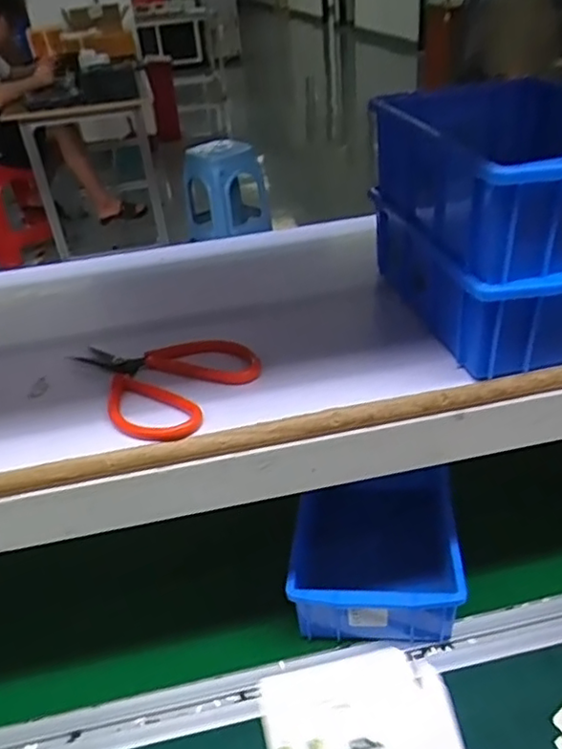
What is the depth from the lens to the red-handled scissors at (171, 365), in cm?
40.8
